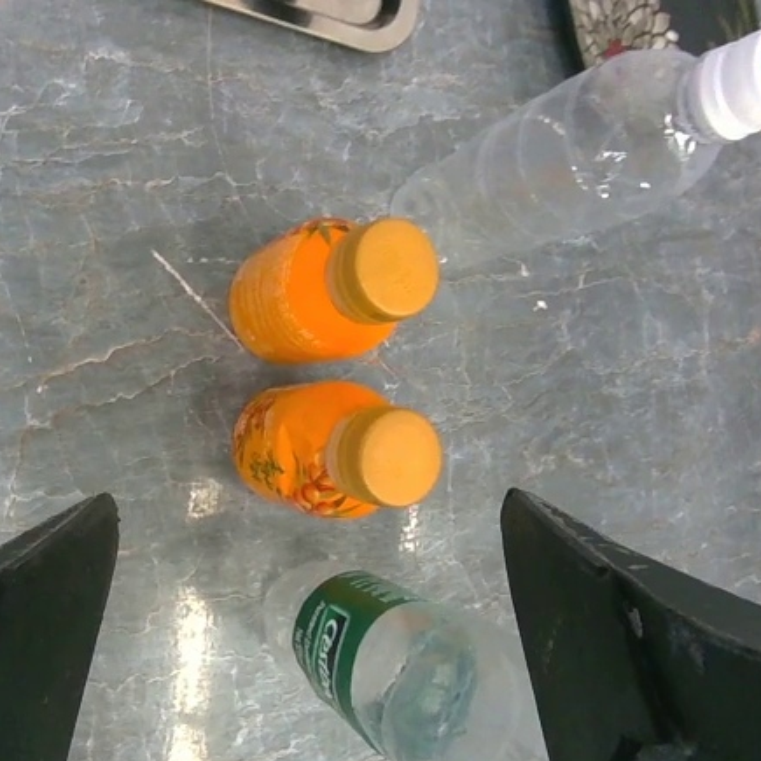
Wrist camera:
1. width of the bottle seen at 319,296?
approximately 6.0 cm
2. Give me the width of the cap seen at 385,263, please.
approximately 4.3 cm
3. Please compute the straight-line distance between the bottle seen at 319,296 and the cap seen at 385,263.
approximately 3.3 cm
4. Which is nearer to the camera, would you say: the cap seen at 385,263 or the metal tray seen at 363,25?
the cap
